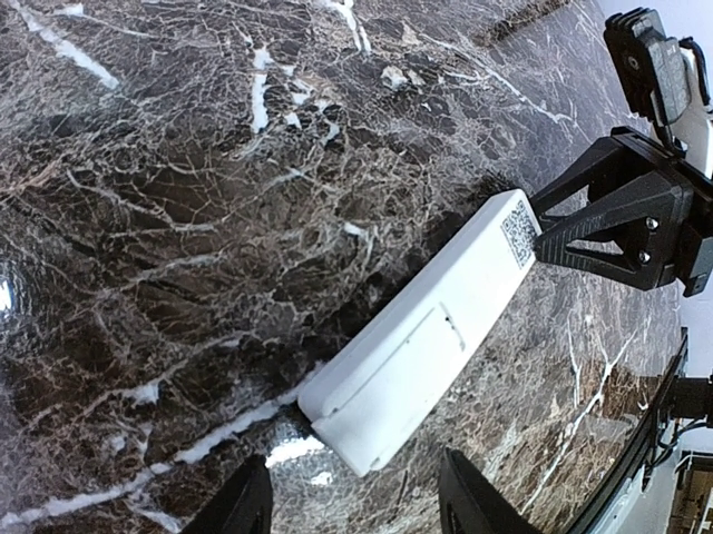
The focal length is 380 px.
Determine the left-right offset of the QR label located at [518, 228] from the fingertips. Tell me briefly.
Just about 7.9cm to the right.
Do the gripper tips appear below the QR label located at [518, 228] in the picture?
Yes.
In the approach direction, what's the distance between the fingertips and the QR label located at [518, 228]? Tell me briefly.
10.1cm from the fingertips.
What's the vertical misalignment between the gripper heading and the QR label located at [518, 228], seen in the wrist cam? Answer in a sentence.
Moving 3.5cm up aligns it.
